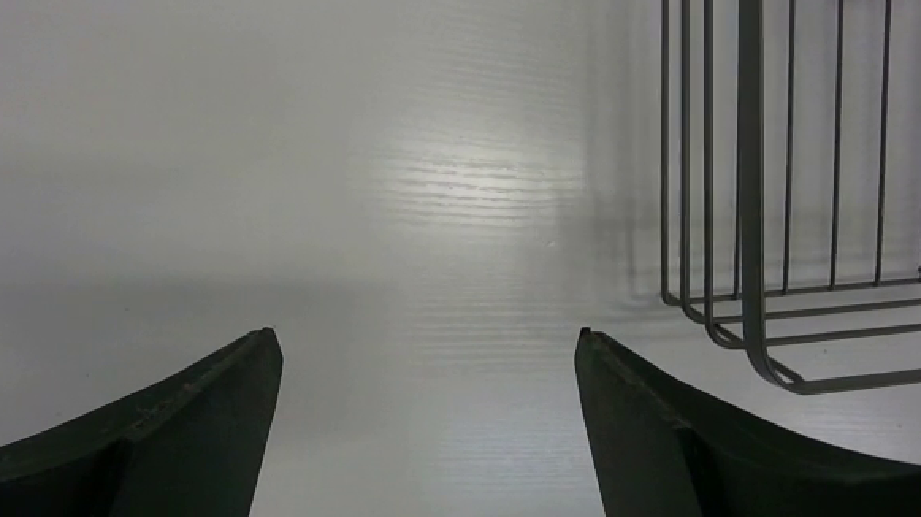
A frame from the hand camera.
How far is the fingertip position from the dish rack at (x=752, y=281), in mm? 130
